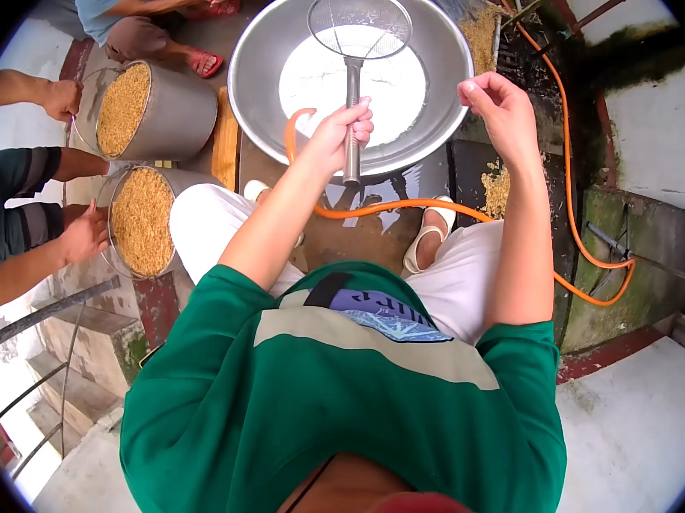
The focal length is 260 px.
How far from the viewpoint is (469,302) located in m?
0.35

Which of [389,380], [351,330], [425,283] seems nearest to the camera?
[389,380]

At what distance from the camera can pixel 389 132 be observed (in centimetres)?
72.2

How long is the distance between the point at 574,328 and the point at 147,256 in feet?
4.97

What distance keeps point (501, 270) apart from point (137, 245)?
0.73 m

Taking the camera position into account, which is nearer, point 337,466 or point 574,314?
point 337,466

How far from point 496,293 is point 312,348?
239 millimetres

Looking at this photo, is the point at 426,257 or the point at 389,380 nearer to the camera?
the point at 389,380

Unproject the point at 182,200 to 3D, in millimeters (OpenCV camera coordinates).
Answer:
(-261, -91, 364)

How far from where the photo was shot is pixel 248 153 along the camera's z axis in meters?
0.78

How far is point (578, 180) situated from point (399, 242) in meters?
0.75

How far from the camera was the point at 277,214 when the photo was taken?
1.085 feet

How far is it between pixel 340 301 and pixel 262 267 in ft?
0.37

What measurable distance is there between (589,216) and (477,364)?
0.92 metres

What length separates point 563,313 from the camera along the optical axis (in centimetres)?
78.7

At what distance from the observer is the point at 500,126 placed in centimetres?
20.3

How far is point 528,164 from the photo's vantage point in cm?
20.3

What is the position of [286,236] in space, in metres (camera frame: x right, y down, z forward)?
(-0.073, -0.026, 0.341)

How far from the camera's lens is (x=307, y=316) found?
0.833ft

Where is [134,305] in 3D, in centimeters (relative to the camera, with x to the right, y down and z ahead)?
(-69.9, 16.3, 67.0)

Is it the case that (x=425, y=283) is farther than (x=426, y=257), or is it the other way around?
(x=426, y=257)

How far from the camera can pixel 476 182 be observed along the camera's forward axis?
0.72 meters

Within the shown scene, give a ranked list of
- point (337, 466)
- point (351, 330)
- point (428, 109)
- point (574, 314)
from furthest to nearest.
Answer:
1. point (574, 314)
2. point (428, 109)
3. point (351, 330)
4. point (337, 466)
